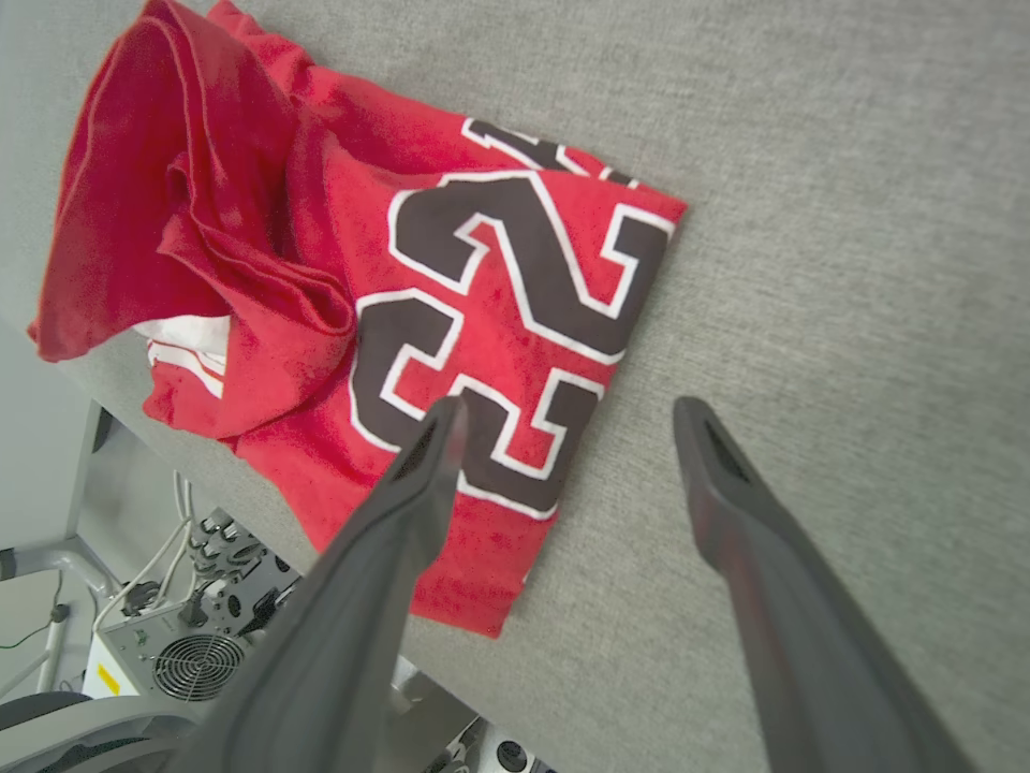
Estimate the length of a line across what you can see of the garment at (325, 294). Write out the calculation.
Physical size ≈ 13.2 cm
Endpoints: (253, 466), (408, 99)
Size in the image = √((408 - 253)² + (466 - 99)²) = 398 px
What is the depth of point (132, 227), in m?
0.15
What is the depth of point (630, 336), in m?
0.15
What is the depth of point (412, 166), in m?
0.17
